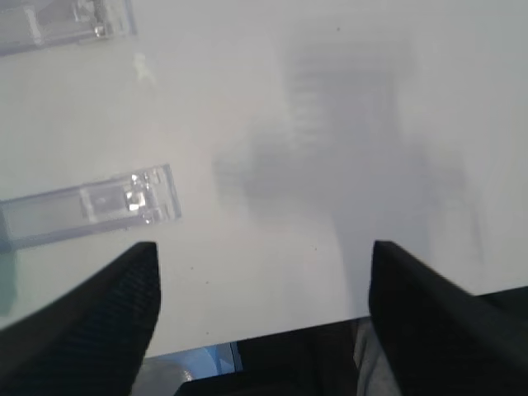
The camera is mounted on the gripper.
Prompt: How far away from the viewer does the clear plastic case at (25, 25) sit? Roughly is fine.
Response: 25 cm

